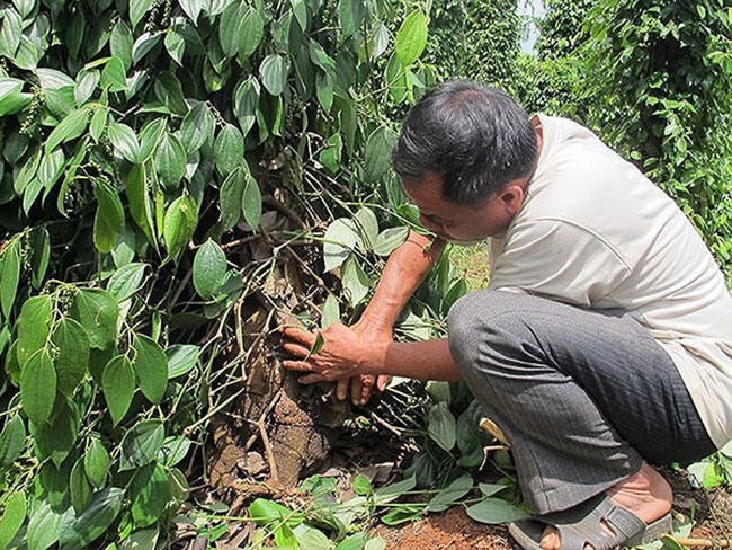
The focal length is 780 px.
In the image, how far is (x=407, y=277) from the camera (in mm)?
1353

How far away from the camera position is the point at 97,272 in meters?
1.21

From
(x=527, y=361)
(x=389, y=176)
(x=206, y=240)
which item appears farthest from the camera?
(x=389, y=176)

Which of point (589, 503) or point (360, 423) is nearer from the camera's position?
point (589, 503)

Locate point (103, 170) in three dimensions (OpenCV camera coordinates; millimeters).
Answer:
(-388, -154, 1149)

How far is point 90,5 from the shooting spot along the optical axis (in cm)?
123

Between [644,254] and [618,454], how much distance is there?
0.29m

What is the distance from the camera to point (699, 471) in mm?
1341

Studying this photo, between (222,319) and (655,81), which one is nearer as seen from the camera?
(222,319)

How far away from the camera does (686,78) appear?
294 centimetres

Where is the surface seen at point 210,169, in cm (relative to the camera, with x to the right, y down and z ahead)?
(-25, -17, 123)

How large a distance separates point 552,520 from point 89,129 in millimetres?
869

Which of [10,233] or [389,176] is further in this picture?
[389,176]

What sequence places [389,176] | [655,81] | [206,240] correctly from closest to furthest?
1. [206,240]
2. [389,176]
3. [655,81]

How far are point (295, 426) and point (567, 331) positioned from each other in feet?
1.70

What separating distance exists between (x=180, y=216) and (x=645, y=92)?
2.40 metres

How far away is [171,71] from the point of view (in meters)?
1.21

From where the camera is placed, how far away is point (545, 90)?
751 centimetres

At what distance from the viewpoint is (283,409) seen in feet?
4.39

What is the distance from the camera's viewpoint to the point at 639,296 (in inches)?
43.6

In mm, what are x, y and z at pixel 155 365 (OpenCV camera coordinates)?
(-280, 121, 1038)

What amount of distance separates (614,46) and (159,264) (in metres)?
2.44

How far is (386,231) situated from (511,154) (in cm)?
42
